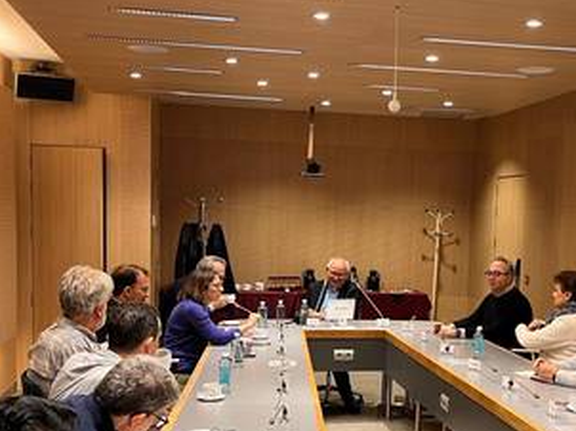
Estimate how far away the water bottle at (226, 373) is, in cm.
435.2
